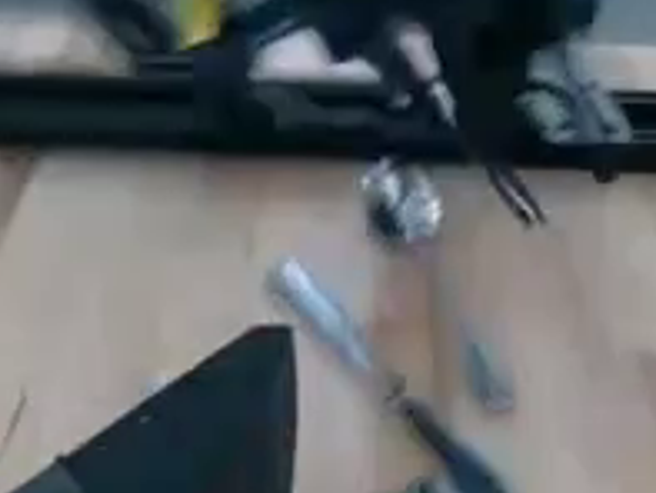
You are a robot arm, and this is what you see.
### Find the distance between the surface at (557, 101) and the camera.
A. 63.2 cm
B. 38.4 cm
A

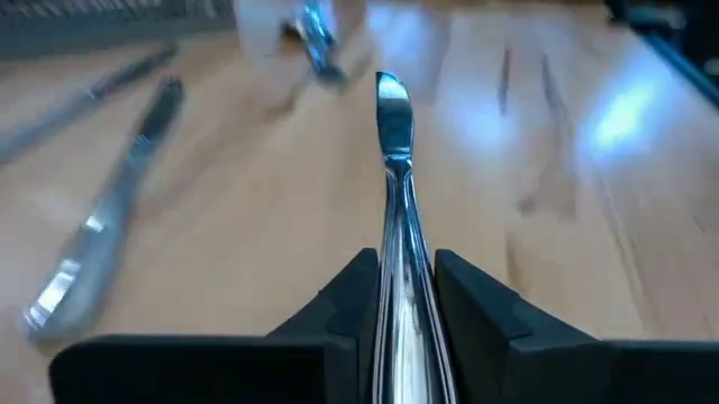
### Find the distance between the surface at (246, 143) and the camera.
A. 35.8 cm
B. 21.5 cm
B

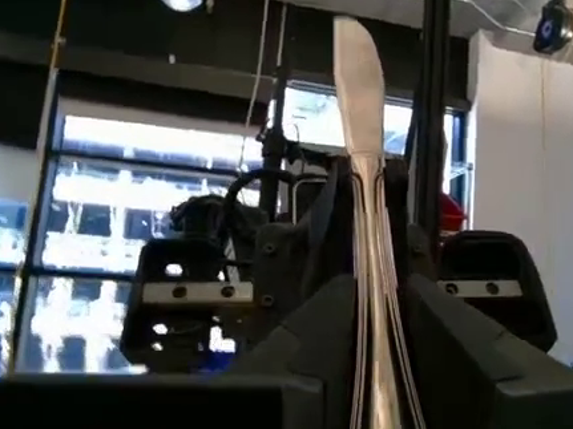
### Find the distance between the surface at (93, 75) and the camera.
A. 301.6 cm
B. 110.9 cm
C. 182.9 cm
A

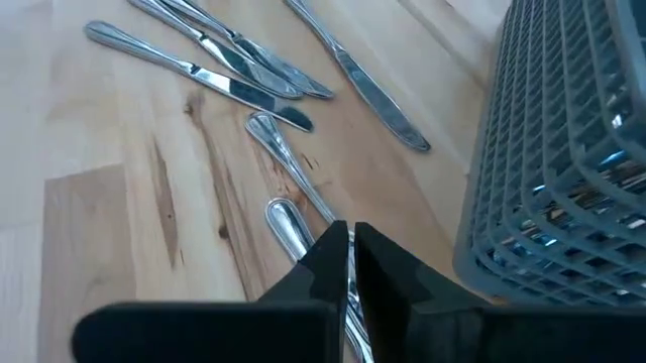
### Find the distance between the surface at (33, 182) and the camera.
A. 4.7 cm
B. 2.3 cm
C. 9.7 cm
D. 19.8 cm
D

